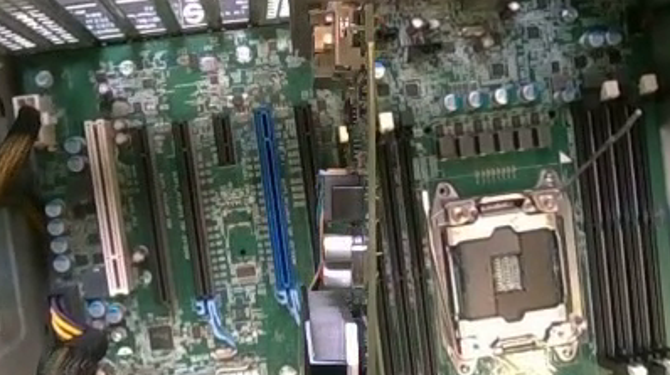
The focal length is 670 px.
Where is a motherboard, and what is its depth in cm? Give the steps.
Position in the image: (204, 155)
Opposite edges: (52, 285), (666, 221)
Size in the image = sqrt((666 - 52)^2 + (285 - 221)^2) = 617 px
Real size: about 31.9 cm
Distance from the camera = focal length * real size / size in the image = 670 * 31.9 / 617 = 34.6 cm
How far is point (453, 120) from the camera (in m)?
0.34
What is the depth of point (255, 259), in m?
0.34
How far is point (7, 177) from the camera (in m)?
0.27
